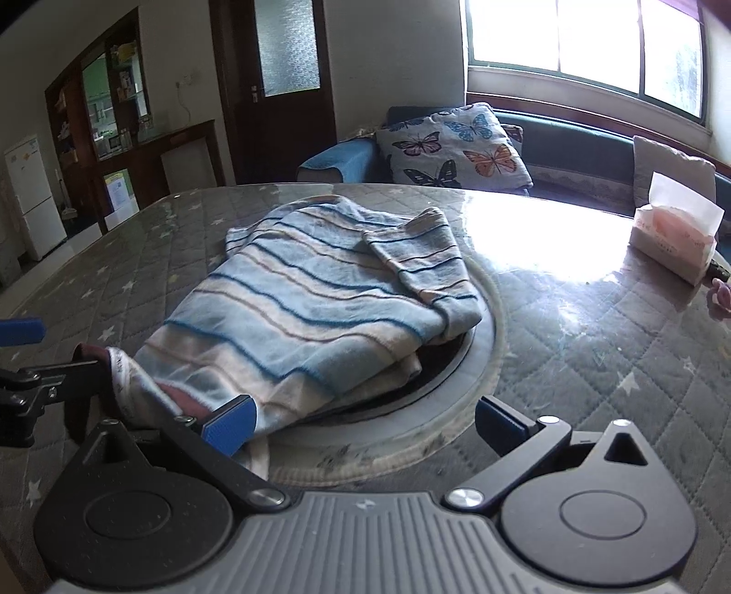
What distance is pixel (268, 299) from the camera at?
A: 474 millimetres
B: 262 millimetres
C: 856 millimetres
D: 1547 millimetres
B
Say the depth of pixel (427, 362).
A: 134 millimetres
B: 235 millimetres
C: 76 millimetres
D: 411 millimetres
B
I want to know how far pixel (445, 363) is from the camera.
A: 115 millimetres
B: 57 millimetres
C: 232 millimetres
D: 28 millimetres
C
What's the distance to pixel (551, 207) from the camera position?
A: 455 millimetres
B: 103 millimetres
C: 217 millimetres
A
